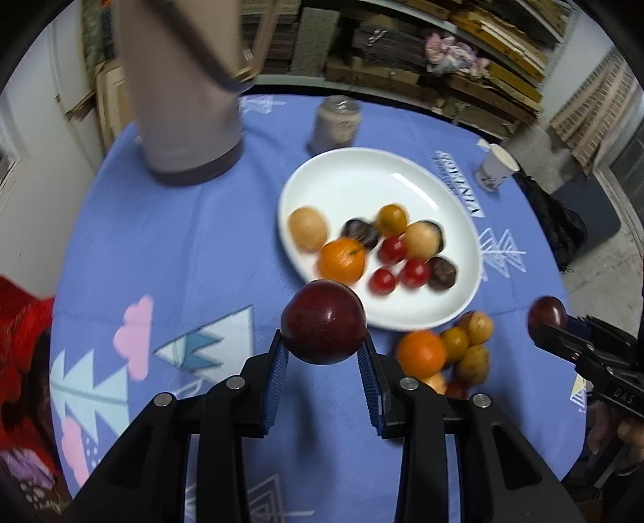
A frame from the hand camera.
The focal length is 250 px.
grip width for the dark red plum located at x=324, y=322 (millimeters): 38
the white plate located at x=362, y=173 depth value (millimeters): 333
